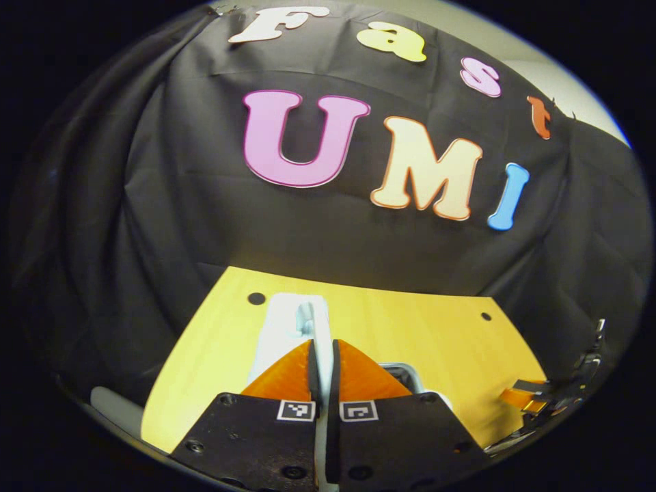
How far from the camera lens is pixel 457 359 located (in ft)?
1.502

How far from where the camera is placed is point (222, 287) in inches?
23.91

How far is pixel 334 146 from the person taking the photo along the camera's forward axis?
0.499 meters

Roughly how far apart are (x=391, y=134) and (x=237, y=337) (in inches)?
27.15

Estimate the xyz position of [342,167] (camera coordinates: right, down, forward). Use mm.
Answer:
(38, -229, 531)

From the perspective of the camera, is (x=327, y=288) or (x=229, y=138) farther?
(x=327, y=288)

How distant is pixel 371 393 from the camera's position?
72 millimetres

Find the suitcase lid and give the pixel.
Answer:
[294,320]

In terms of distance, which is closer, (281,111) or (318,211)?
(281,111)

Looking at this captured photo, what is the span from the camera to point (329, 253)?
2.214 feet

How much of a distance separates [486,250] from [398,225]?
39.7cm

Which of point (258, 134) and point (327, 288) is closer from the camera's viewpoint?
point (258, 134)

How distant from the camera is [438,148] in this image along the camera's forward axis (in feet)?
1.614

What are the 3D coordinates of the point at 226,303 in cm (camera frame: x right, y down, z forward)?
(-28.6, 18.2, 55.1)

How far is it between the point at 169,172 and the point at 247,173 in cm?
27.8

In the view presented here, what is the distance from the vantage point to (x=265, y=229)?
25.01 inches

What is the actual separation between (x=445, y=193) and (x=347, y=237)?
1.102ft

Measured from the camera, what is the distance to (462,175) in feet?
1.736
